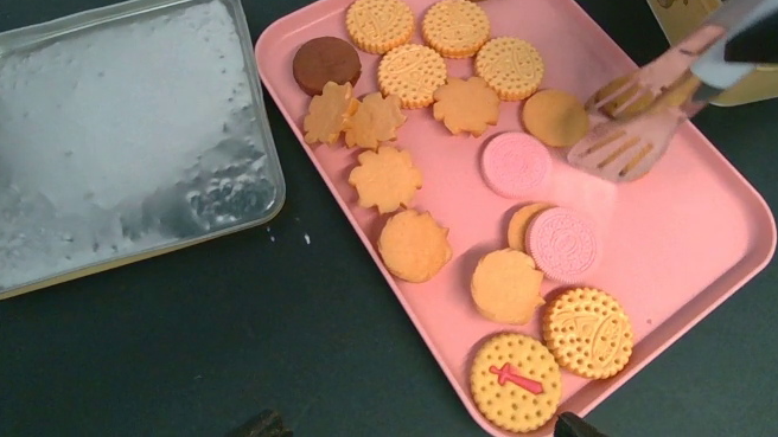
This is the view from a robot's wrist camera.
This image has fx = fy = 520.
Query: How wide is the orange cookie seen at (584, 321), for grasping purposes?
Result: 46 mm.
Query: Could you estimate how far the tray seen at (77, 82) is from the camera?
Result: 341 mm.
